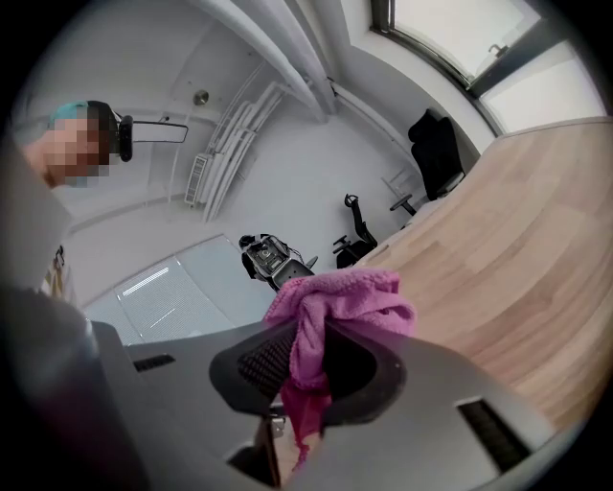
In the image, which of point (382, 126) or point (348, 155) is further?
point (348, 155)

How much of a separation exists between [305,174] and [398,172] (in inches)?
51.38

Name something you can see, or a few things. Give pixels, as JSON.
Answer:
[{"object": "cloth", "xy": [330, 310]}]

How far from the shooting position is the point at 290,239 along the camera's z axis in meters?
2.465

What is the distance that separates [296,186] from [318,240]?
910 millimetres

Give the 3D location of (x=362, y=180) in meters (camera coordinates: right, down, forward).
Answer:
(0.712, -0.888, 1.800)

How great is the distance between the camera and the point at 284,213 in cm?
234.2

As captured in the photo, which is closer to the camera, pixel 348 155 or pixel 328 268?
pixel 348 155

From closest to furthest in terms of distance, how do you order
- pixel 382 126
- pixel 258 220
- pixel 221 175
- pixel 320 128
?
pixel 382 126 → pixel 320 128 → pixel 221 175 → pixel 258 220

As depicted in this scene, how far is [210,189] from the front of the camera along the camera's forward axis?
6.837 ft

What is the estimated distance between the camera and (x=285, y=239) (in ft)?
8.192

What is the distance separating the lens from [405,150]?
3.939 feet

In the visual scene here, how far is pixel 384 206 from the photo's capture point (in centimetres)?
182.1

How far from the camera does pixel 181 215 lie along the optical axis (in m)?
2.210

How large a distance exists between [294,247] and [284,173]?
1.244 meters

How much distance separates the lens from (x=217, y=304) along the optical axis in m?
1.920

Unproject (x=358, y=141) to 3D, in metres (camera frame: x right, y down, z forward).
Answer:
(0.645, -1.389, 1.619)

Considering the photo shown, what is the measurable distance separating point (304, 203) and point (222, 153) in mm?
1485
